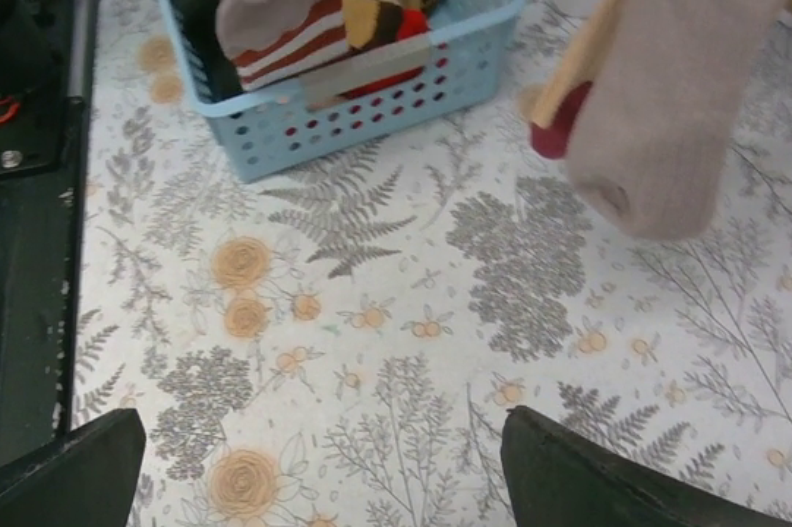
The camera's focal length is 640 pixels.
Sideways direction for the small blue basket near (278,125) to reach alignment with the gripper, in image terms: right.
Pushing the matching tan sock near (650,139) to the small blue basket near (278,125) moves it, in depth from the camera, farther
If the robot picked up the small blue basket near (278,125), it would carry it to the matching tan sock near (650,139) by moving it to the right in the frame.
